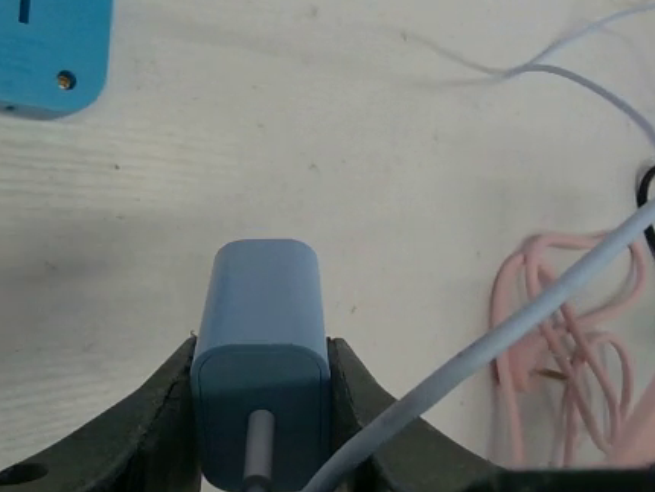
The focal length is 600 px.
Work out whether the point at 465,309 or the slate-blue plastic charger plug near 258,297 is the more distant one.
the point at 465,309

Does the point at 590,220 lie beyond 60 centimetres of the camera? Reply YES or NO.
NO

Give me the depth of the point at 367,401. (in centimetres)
10.0 centimetres

